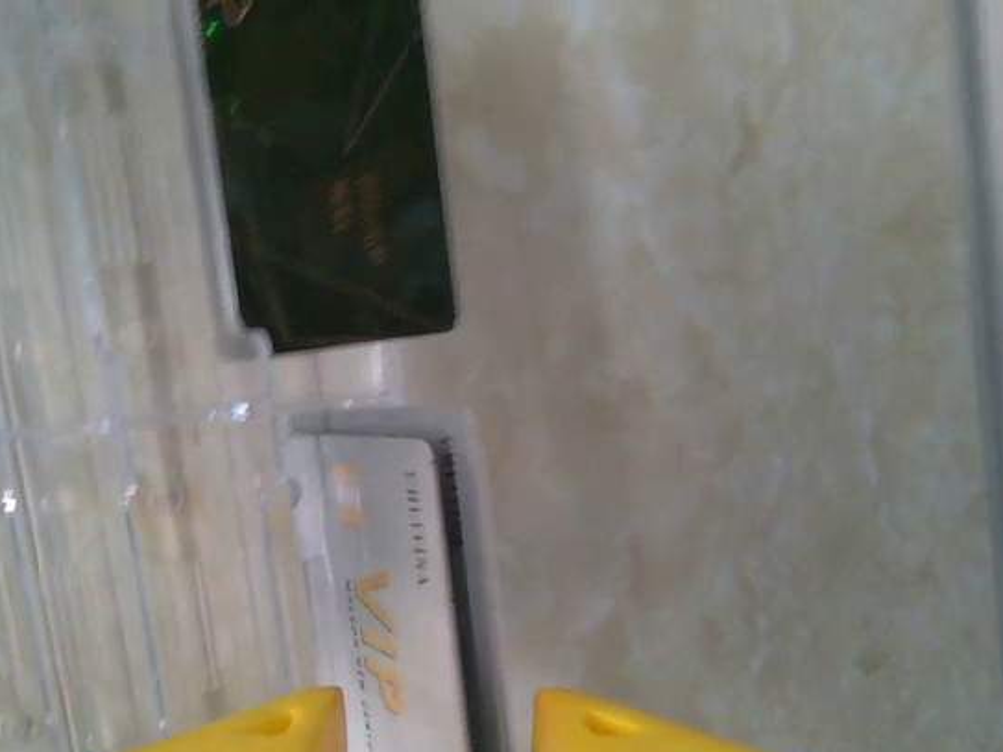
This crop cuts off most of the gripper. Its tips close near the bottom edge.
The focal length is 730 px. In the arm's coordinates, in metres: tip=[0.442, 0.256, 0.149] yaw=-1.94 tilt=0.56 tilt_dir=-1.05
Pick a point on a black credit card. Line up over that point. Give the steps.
Black credit card: pixel (316, 82)
Spot straight below the gripper: (364, 647)
Error right in the picture ≈ -0.008 m
Error up in the picture ≈ 0.096 m
Picture right, in the arm's axes = (cos(yaw), sin(yaw)) = (cos(-1.94), sin(-1.94)) = (-0.361, -0.933)
Picture up, in the arm's axes = (-sin(yaw), cos(yaw)) = (0.933, -0.361)
Move = error right · picture right + error up · picture up = -0.008 · (-0.361, -0.933) + 0.096 · (0.933, -0.361) = (0.092, -0.027) m
Target = tip + move = (0.442, 0.256) + (0.092, -0.027) = (0.534, 0.229) m
Length of the move = √(0.092² + (-0.027)²) = 0.096 m
Lined up before moving (within 0.02 m)? 0.096 ≥ 0.02, so no
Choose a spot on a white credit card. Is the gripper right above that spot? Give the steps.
White credit card: pixel (370, 518)
Spot straight below the gripper: (364, 647)
Error right in the picture ≈ 0.000 m
Error up in the picture ≈ 0.022 m
Picture right, in the arm's axes = (cos(yaw), sin(yaw)) = (cos(-1.94), sin(-1.94)) = (-0.361, -0.933)
Picture up, in the arm's axes = (-sin(yaw), cos(yaw)) = (0.933, -0.361)
Move = error right · picture right + error up · picture up = 0.000 · (-0.361, -0.933) + 0.022 · (0.933, -0.361) = (0.021, -0.008) m
Target = tip + move = (0.442, 0.256) + (0.021, -0.008) = (0.463, 0.248) m
Length of the move = √(0.021² + (-0.008)²) = 0.022 m
Lined up (within 0.02 m)? 0.022 ≥ 0.02, so no
